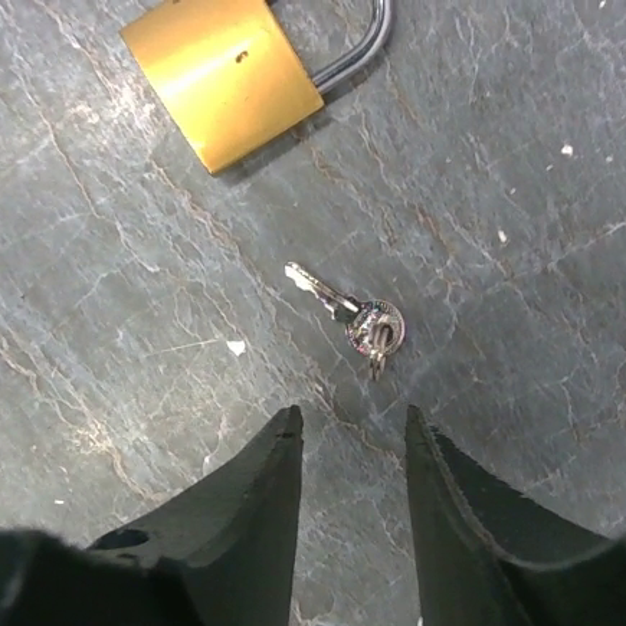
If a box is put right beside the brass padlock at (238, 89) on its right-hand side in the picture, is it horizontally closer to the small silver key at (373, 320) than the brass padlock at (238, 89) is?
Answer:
yes
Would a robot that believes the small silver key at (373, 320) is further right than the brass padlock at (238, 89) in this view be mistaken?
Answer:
no
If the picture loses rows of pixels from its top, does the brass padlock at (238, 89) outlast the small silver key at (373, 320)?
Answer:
no
